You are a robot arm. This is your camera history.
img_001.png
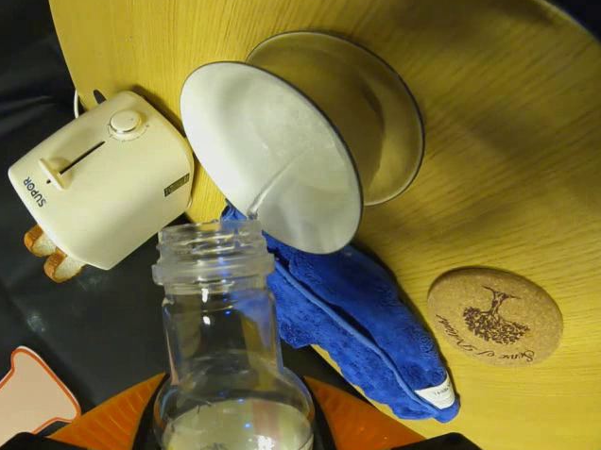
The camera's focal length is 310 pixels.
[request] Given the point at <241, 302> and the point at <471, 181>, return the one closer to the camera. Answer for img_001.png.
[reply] The point at <241, 302>.
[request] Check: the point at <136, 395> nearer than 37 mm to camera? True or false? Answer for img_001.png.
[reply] False.
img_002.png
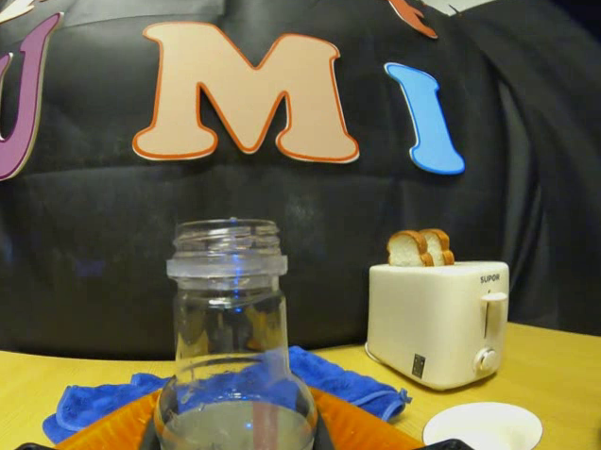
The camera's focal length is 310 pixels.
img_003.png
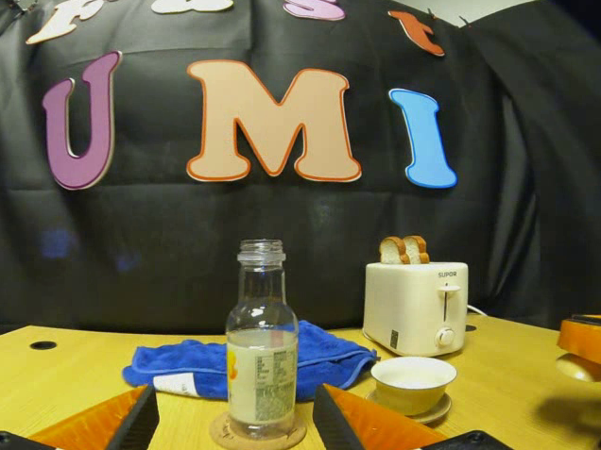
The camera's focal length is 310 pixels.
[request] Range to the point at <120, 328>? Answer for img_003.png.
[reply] 509 mm.
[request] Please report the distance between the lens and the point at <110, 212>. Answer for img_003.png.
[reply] 497 mm.
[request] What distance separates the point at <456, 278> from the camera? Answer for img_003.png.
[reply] 404 mm.
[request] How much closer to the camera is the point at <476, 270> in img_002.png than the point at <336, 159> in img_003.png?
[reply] 323 mm.
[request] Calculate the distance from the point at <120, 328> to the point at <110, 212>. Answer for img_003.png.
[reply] 279 mm.
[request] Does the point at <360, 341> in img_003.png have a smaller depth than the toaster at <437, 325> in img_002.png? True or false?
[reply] False.
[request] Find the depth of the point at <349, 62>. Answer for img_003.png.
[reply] 647 mm.
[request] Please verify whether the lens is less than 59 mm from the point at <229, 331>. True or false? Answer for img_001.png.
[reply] False.
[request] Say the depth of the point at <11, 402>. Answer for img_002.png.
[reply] 164 mm.
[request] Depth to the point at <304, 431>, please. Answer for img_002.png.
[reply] 80 mm.
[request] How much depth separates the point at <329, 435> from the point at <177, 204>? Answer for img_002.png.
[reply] 312 mm.
